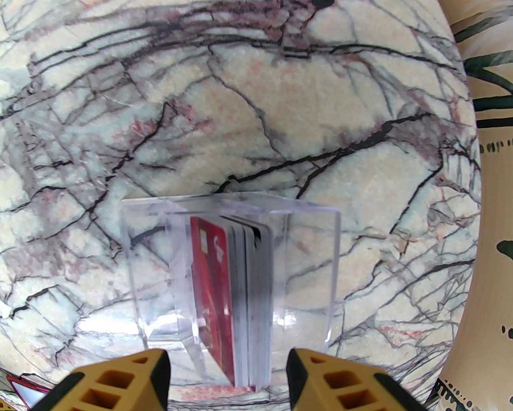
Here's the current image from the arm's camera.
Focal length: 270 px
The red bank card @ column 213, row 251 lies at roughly 11.6 cm from the camera.
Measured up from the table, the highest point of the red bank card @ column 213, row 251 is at 6.8 cm.
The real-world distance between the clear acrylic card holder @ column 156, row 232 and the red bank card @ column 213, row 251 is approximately 6.8 cm.
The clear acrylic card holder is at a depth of 17.0 cm.
